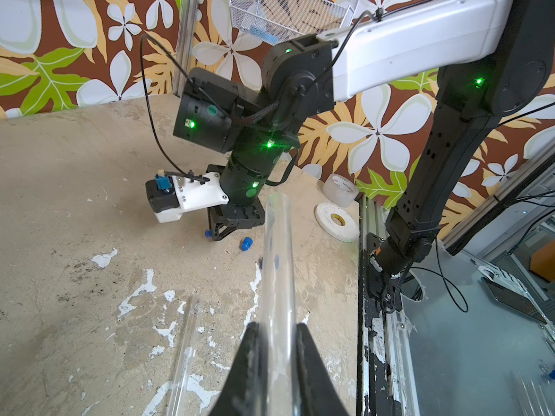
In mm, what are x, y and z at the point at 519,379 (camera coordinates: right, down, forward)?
(467, 310, 457)

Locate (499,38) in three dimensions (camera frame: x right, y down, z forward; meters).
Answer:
(0.227, -0.163, 0.238)

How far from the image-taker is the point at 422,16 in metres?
0.22

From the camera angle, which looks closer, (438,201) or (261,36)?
(438,201)

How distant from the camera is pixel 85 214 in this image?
1.118 feet

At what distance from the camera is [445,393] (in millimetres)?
371

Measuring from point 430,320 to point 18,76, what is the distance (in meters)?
0.90

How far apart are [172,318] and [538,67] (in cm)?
48.9

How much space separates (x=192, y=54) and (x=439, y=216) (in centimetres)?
82.7

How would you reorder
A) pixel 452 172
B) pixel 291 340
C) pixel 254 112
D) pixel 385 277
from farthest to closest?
pixel 385 277, pixel 452 172, pixel 254 112, pixel 291 340

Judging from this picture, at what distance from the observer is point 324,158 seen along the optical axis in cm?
77.4

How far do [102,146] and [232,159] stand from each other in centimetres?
33.5

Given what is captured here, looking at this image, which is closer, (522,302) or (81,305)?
(81,305)

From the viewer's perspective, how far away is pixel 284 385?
0.07m

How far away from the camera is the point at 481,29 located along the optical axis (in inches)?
9.09

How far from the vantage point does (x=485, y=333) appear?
1.690 ft

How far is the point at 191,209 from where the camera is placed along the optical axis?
0.29 metres

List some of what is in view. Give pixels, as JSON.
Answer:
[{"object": "clear test tube", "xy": [278, 270]}]
